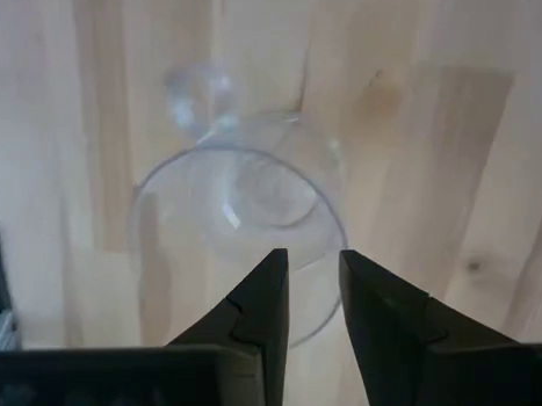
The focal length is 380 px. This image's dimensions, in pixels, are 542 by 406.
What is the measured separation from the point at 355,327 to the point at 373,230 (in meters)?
0.109

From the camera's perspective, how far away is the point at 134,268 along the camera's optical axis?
0.240 metres

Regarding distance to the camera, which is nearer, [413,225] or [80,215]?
[413,225]

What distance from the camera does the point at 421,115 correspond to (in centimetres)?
17.0

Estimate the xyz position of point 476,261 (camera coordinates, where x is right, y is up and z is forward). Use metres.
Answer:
(0.105, -0.030, 0.189)

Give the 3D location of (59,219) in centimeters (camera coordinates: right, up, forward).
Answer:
(-12.9, -1.0, 23.8)

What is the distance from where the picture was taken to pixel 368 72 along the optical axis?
168 mm

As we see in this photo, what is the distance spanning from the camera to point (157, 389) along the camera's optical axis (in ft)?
0.119

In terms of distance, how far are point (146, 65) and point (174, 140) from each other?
39 mm

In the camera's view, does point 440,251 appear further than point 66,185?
No

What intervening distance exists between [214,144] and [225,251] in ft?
0.204

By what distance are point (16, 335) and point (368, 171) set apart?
278mm

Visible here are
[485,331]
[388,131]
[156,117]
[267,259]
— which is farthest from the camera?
[156,117]

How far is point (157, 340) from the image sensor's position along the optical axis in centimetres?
26.0

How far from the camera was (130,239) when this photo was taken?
232 millimetres

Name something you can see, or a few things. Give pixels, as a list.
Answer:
- glass cup (237, 230)

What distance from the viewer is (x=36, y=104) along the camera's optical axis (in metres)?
0.211

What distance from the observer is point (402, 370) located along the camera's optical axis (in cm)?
6.8
